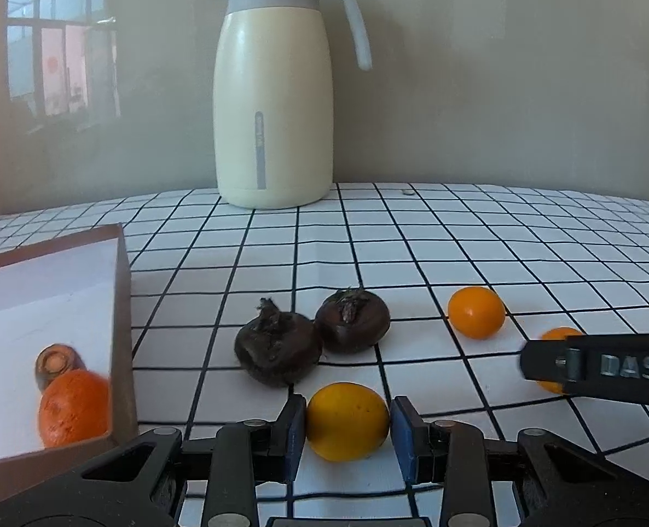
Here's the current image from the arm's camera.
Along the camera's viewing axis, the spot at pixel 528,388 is seven inches out.
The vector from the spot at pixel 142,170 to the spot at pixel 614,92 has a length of twenty-eight inches.
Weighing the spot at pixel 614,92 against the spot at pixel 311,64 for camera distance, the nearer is the spot at pixel 311,64.
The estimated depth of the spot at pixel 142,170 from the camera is twenty inches.
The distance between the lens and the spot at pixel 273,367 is seven inches.
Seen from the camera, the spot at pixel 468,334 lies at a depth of nine inches.
